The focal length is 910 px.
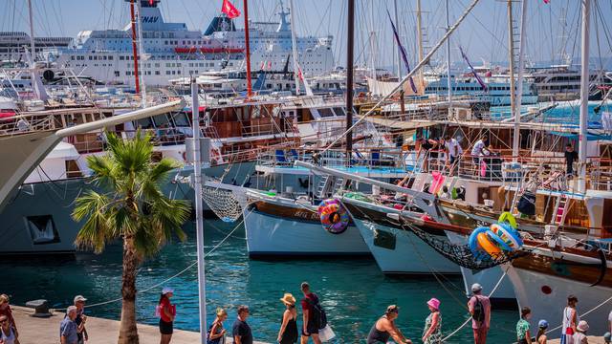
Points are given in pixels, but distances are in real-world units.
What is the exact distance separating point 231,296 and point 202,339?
10.4 metres

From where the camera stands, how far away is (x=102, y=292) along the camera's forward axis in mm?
26953

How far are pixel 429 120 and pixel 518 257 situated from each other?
54.1ft

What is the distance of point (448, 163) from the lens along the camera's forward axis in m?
27.8

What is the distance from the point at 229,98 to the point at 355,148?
37.6 ft

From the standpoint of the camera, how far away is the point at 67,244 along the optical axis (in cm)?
3269

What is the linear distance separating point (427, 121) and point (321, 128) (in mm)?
10306

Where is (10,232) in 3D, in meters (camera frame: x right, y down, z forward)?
(-10.52, 2.16, 32.19)

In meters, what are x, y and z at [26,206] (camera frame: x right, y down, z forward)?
(-9.83, 1.23, 31.80)

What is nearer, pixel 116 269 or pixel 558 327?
pixel 558 327

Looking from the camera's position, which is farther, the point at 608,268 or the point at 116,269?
the point at 116,269

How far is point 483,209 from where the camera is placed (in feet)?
78.0

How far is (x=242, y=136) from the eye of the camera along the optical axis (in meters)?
43.2

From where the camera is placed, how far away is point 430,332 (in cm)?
1620

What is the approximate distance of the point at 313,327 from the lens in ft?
54.5

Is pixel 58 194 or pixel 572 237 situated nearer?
pixel 572 237

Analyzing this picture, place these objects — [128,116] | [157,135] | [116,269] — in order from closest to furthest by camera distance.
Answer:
[128,116], [116,269], [157,135]

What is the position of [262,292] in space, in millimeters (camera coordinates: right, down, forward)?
(-1284, 3571, 26719)

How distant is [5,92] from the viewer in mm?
53750

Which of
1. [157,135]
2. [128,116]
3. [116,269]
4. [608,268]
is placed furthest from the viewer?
[157,135]

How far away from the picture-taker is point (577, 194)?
21.9 meters

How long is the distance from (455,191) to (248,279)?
725 centimetres

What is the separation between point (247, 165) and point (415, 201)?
15.9 meters
